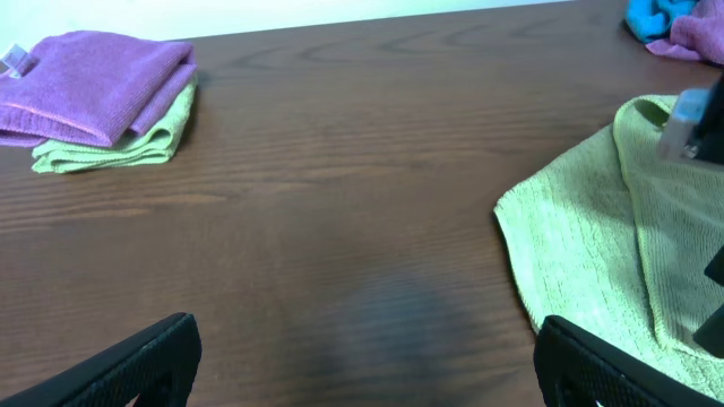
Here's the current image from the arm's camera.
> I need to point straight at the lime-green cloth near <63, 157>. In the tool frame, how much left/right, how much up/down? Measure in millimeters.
left: 260 millimeters, down: 30 millimeters
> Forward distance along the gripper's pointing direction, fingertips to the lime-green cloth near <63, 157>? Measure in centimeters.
about 22.9 centimeters
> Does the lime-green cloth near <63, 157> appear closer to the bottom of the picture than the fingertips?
no
